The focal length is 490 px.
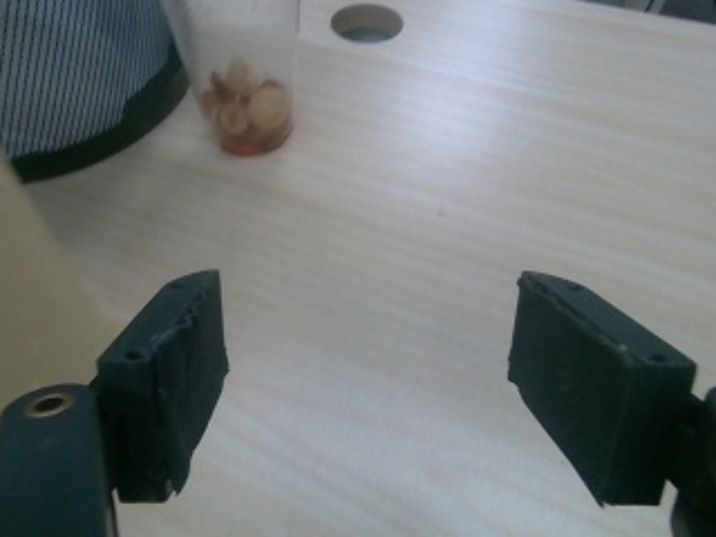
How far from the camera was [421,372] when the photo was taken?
0.653ft

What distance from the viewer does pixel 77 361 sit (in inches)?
6.91

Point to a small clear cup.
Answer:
[240, 77]

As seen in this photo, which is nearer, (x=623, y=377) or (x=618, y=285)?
(x=623, y=377)

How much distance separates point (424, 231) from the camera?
0.237 metres

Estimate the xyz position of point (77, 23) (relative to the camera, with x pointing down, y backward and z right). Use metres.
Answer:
(-0.109, -0.207, -0.125)

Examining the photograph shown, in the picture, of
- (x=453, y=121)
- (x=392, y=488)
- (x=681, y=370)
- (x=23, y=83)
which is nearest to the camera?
(x=681, y=370)

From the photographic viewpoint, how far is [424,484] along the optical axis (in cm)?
17.6

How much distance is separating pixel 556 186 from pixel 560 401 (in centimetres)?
19.8

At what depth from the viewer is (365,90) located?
29.4 cm

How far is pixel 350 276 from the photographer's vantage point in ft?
0.728

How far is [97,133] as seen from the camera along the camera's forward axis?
242 millimetres

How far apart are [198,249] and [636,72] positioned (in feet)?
0.937

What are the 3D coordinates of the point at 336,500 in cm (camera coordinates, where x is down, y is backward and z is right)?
(8.2, -17.2, -0.8)

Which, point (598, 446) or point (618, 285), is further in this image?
point (618, 285)

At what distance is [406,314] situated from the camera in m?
0.213

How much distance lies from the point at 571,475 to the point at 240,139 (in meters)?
0.212

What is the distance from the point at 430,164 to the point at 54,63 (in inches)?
7.32
